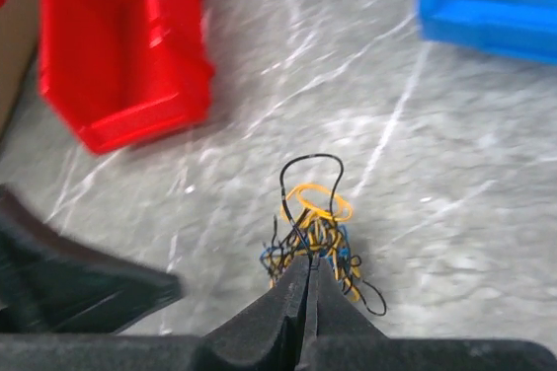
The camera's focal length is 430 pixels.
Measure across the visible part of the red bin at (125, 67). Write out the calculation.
Physical size ≈ 13.7 cm
Opposite edges: (40, 66), (211, 66)
Size in the image = 211 − 40 = 171 px
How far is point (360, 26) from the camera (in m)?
0.35
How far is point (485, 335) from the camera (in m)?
0.28
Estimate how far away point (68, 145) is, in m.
0.44
